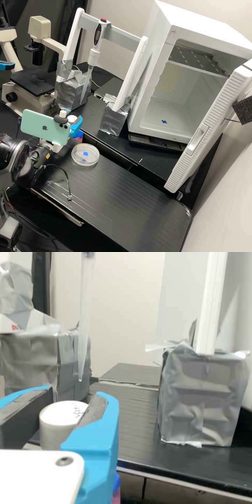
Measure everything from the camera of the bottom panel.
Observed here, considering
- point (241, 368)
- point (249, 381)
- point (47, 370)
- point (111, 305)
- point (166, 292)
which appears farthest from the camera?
point (111, 305)

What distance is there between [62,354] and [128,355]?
2.526 ft

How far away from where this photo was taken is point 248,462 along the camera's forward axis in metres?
0.252

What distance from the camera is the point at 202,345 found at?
0.254 meters

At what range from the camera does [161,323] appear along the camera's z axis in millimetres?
577

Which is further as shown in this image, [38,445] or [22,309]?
[22,309]

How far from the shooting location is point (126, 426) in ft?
1.059

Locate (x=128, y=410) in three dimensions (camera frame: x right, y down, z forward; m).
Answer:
(0.005, 0.054, 0.378)

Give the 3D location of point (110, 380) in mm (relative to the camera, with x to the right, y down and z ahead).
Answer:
(-38, 6, 566)

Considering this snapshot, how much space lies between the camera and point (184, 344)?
25.7 centimetres

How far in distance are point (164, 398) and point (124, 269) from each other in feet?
2.906

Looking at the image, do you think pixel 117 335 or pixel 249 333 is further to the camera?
pixel 117 335

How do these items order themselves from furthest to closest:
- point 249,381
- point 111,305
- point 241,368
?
point 111,305, point 249,381, point 241,368

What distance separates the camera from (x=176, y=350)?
25.9cm

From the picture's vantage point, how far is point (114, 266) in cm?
101.5

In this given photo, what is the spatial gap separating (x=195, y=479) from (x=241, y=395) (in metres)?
0.113

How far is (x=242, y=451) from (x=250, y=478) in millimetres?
54

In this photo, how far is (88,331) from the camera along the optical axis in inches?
11.92

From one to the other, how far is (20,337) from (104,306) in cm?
79.4

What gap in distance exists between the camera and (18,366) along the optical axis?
0.333 m

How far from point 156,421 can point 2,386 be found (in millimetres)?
240

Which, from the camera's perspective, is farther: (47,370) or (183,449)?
(47,370)

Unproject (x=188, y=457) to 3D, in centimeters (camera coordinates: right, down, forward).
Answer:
(7.0, 9.0, 25.6)
